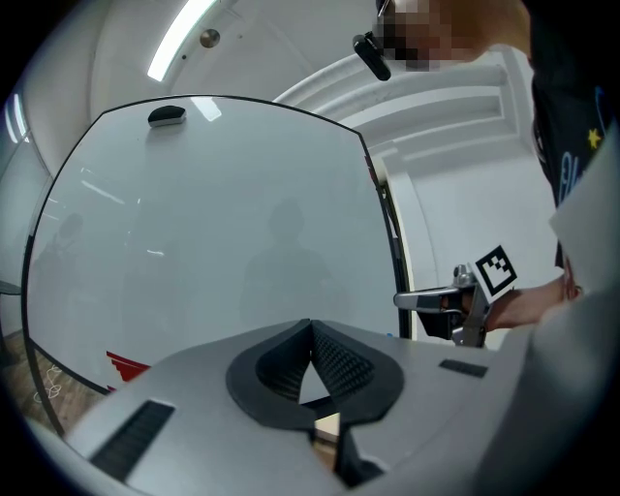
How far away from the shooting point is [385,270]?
38.2 cm

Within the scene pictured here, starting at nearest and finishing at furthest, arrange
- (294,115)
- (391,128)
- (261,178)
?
(261,178) < (294,115) < (391,128)

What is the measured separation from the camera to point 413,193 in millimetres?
632

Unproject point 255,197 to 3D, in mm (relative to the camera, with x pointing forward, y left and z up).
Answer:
(297, 117, 110)

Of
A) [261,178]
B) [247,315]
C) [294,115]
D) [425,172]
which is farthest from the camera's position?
[425,172]

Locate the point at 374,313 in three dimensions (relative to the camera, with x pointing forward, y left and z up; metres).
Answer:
(0.336, -0.166, -0.167)

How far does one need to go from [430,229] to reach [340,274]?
0.614 meters

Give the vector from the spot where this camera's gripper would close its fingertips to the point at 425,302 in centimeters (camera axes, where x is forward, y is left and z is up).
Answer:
(6.8, -16.7, -2.9)

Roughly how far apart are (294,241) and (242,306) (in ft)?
0.530

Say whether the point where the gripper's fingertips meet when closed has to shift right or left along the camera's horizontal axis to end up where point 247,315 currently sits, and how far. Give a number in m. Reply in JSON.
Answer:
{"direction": "left", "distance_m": 0.118}

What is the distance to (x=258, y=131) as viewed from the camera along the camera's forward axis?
347mm

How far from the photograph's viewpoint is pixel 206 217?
24.9cm

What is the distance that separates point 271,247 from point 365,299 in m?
0.255

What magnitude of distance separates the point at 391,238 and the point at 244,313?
445mm

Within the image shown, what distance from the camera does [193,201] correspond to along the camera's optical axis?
244 mm

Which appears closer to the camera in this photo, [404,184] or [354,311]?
[354,311]

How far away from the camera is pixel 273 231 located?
0.295m

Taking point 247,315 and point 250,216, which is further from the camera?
point 250,216

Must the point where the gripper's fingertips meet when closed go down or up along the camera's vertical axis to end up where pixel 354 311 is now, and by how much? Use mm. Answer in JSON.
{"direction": "down", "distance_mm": 95}

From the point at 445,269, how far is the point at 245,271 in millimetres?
806

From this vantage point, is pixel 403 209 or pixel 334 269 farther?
pixel 403 209

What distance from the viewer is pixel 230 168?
0.291m

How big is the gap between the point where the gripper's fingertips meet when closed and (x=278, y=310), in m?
0.176

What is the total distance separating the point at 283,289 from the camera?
0.274m

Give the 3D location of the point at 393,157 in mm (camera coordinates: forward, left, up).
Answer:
(710, -498, 533)

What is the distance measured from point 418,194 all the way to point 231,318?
93.4 cm

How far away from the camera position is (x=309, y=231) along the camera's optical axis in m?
0.326
